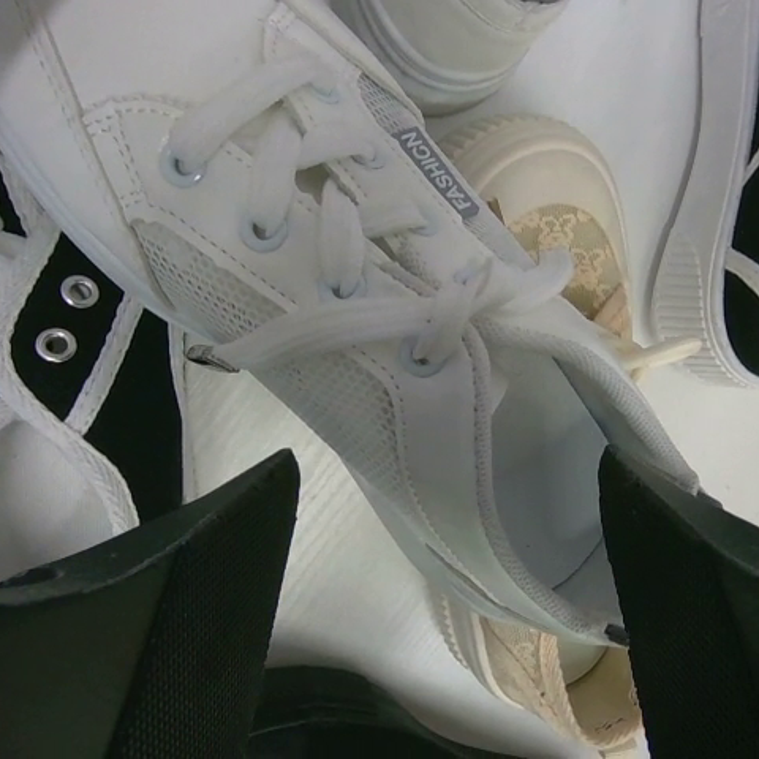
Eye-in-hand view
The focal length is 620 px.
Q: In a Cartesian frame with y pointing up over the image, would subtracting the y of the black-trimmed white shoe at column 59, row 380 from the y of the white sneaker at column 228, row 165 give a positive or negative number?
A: Positive
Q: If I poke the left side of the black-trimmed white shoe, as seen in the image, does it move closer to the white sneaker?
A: Yes
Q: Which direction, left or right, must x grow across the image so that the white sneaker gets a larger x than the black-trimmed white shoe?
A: Right
